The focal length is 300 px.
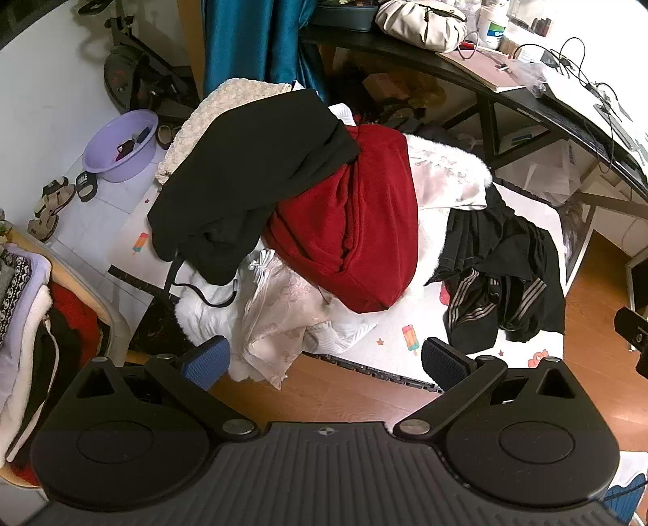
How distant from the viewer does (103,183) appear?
47.17 inches

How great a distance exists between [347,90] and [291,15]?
16.28 inches

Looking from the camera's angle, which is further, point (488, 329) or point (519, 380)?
point (488, 329)

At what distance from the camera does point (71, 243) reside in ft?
3.46

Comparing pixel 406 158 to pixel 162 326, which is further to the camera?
pixel 162 326

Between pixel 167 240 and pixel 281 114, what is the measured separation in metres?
0.28

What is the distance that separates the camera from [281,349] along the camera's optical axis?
0.42 metres

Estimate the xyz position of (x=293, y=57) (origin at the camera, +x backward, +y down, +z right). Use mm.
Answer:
(-587, -500, -75)

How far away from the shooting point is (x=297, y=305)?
40.5 centimetres

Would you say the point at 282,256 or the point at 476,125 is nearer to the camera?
the point at 282,256

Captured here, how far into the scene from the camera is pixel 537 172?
80.6 cm

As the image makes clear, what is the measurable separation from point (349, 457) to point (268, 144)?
46.6 centimetres

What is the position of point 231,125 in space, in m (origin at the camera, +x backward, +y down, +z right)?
(-0.440, -0.233, -0.153)

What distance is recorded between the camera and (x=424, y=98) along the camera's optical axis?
93.0 cm

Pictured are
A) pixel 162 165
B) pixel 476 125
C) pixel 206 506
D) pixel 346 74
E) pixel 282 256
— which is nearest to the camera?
pixel 206 506

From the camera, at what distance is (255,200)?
420 millimetres

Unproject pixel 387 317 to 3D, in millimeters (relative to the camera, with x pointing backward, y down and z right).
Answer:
(-486, 81, 103)

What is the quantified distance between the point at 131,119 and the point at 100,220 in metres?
0.59

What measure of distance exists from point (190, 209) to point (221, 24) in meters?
0.42

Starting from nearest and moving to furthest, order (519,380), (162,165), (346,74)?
1. (519,380)
2. (162,165)
3. (346,74)

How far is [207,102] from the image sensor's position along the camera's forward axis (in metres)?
0.58

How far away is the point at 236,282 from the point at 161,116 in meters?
1.36

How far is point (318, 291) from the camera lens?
0.42m
